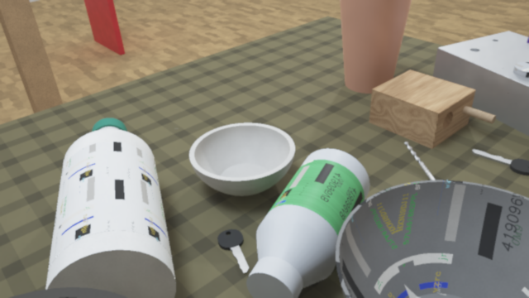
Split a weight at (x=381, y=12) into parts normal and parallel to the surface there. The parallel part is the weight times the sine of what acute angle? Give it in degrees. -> 84 deg
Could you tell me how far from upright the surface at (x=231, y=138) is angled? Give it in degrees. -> 25 deg
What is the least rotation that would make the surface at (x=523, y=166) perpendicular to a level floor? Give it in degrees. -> 89 deg
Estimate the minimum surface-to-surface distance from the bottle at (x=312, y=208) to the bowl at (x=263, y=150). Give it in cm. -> 1.1 cm
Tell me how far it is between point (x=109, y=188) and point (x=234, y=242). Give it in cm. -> 9.7 cm
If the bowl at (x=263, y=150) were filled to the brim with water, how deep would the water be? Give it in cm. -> 2.9 cm
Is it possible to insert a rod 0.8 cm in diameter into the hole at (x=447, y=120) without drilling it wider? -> yes
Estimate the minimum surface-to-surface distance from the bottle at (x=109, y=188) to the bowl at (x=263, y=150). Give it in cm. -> 2.7 cm
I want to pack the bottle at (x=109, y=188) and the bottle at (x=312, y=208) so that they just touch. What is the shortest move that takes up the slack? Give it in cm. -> 4.0 cm
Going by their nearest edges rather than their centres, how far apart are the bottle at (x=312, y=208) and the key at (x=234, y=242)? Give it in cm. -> 1.4 cm
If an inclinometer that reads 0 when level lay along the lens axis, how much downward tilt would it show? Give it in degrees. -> 33 deg
